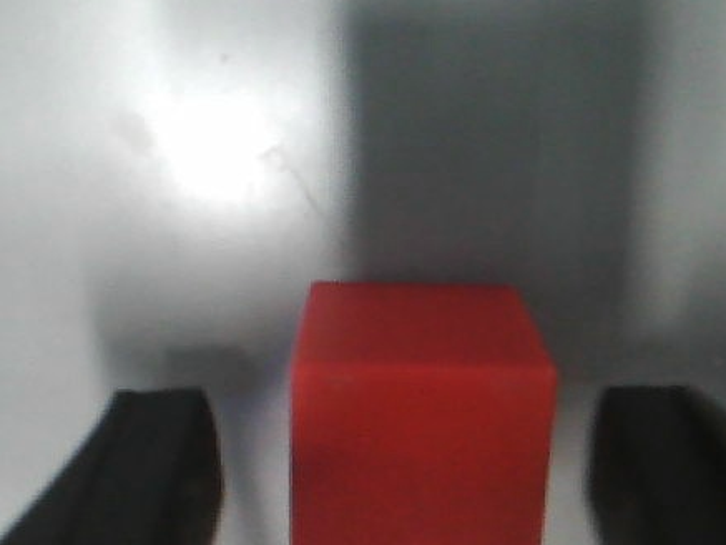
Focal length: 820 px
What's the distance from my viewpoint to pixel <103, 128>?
13.1 centimeters.
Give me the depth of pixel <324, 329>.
11.8 centimeters.
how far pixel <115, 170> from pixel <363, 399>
5.7 centimeters.
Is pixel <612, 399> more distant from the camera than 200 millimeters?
No.
